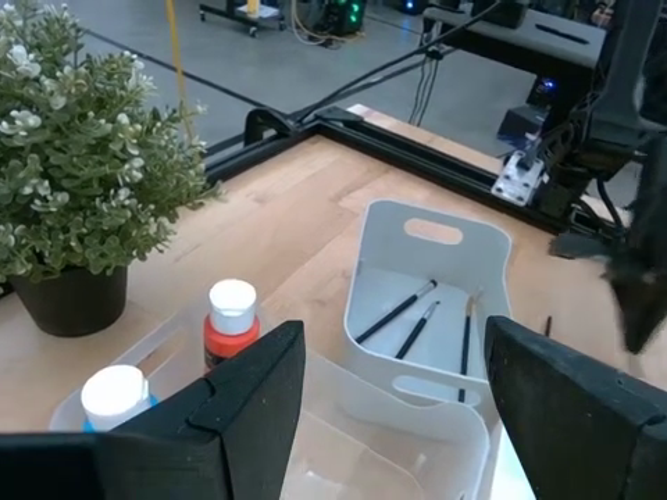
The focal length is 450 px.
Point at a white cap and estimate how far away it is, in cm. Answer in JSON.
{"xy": [231, 293], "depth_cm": 26.6}
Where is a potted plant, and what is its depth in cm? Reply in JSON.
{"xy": [52, 171], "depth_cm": 22.1}
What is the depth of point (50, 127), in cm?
21.4
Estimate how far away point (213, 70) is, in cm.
332.5
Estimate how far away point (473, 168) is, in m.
0.697
